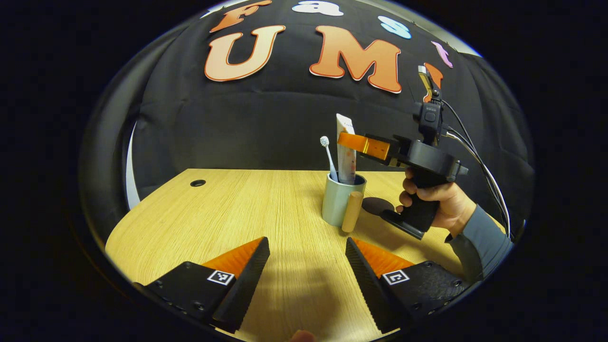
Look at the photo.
Prompt: Give the pixel coordinates of the worktop. Answer in JSON.
Response: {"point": [247, 209]}

Prompt: Find the distance between the surface at column 300, row 220 and the camera. Measure in meters. Answer in JSON.
Response: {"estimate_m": 0.324}

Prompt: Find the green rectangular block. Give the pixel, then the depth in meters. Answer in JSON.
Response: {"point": null, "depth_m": null}

Prompt: How far away from the viewer does the wooden handle sit? Measure in meters. Answer in JSON.
Response: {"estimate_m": 0.237}

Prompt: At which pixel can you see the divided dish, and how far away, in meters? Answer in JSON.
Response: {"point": null, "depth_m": null}

Prompt: Compute the depth of the toothpaste in camera coordinates. Measure in meters. Answer in JSON.
Response: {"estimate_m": 0.245}

